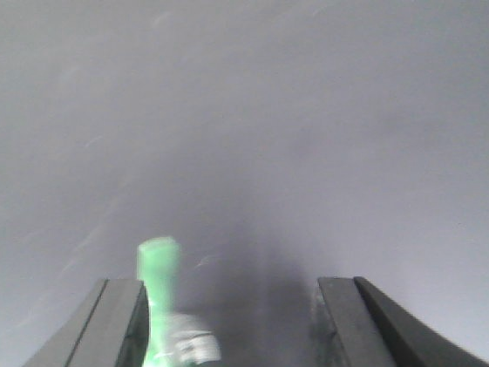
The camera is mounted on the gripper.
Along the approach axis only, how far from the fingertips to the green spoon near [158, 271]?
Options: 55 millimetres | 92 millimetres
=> 92 millimetres
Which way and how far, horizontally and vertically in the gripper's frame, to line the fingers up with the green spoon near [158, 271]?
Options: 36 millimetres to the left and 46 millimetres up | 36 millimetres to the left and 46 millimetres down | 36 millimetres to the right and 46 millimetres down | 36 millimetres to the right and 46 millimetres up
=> 36 millimetres to the left and 46 millimetres down
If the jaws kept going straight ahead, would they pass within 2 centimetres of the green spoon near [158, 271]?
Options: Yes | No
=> No
